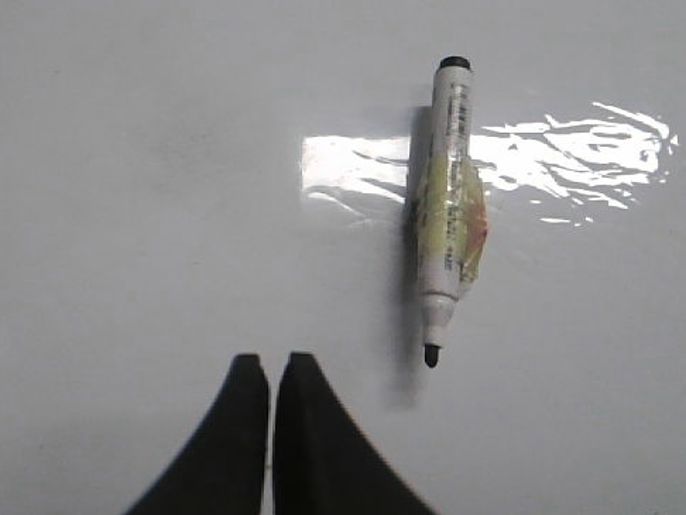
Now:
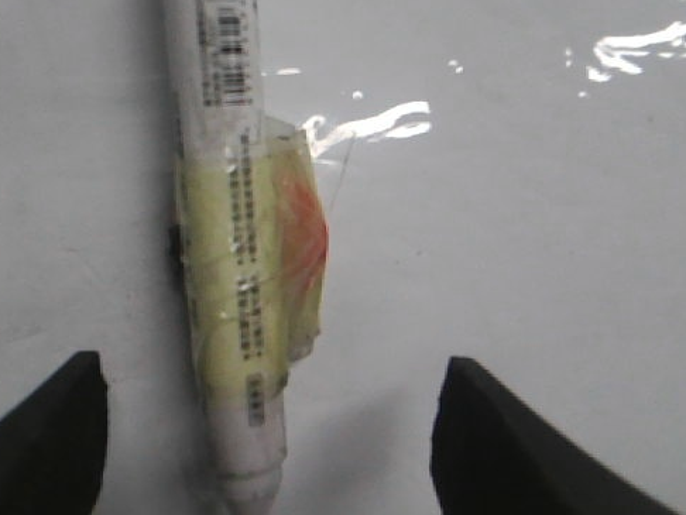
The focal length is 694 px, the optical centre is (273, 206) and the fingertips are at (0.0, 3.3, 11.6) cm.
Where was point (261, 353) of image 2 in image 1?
[454, 238]
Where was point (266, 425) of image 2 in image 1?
[452, 271]
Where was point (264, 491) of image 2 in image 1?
[446, 307]
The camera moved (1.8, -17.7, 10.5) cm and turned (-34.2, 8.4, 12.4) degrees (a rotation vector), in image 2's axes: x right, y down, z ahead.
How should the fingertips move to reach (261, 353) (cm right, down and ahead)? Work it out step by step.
Match in image 1: (454, 238)
Lens distortion: small
Corrected for the turn = (454, 238) rotated by (34.2, -8.4, -12.4) degrees = (322, -249)
Shift in y = -249 - 353 = -602 px
Pixels from centre = -249 - 206 = -455 px
Depth = (focal length * move down - pixels from centre * move ahead) / shift = (694 * (-17.7) - (-455) * 10.5) / (-602) = (-12283.8 - (-4777.5)) / (-602) = -7506.3 / (-602) = 12.5 cm
Right of the camera = (x - centre x) * depth / focal length = (261 - 273) * 12.5 / 694 = -0.2 cm
Down from the camera = (y - centre y) * depth / focal length = (353 - 206) * 12.5 / 694 = 2.6 cm
From the fingertips = (right, down, depth) - fingertips = (-0.2, 2.6, 12.5) - (0.0, 3.3, 11.6) = (-0.2, -0.7, 0.9) cm
If I closed now, would that point be between the fingertips? maybe
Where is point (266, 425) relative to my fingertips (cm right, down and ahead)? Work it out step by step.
Match in image 1: (452, 271)
Lens distortion: small
Corrected for the turn = (452, 271) rotated by (34.2, -8.4, -12.4) degrees = (324, -205)
Shift in y = -205 - 425 = -630 px
Pixels from centre = -205 - 206 = -411 px
Depth = (focal length * move down - pixels from centre * move ahead) / shift = (694 * (-17.7) - (-411) * 10.5) / (-630) = (-12283.8 - (-4315.5)) / (-630) = -7968.3 / (-630) = 12.6 cm
Right of the camera = (x - centre x) * depth / focal length = (266 - 273) * 12.6 / 694 = -0.1 cm
Down from the camera = (y - centre y) * depth / focal length = (425 - 206) * 12.6 / 694 = 4.0 cm
From the fingertips = (right, down, depth) - fingertips = (-0.1, 4.0, 12.6) - (0.0, 3.3, 11.6) = (-0.1, 0.7, 1.0) cm
If I closed now, would that point be between the fingertips? maybe
